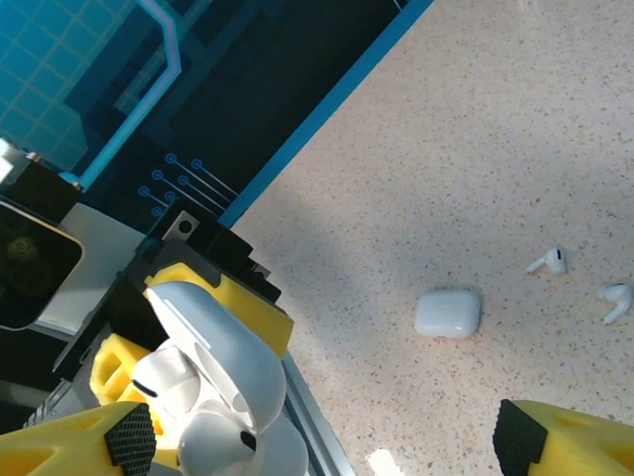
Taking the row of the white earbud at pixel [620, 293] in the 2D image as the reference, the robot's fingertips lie below it.
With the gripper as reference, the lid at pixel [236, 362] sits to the left.
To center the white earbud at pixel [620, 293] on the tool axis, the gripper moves 21.9 centimeters right and 8.2 centimeters down.
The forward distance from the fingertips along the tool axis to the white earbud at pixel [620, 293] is 19.8 centimeters.
